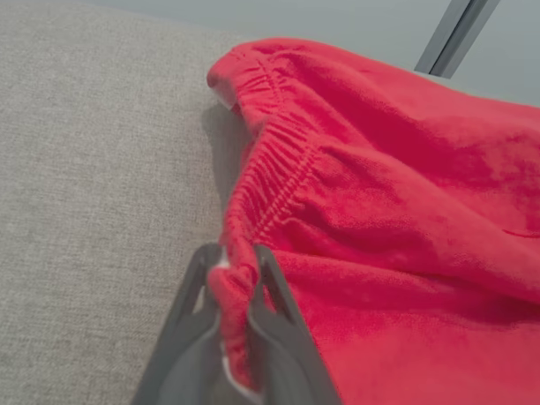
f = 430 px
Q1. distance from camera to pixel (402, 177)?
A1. Approx. 16.8 centimetres

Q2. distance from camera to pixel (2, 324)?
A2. Approx. 13.6 centimetres

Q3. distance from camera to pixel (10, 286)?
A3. Approx. 14.5 centimetres

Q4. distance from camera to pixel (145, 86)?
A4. Approx. 25.7 centimetres

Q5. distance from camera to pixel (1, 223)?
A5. Approx. 16.2 centimetres

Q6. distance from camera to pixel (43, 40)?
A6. Approx. 27.4 centimetres

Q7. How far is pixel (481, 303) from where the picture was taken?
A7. Approx. 17.9 centimetres

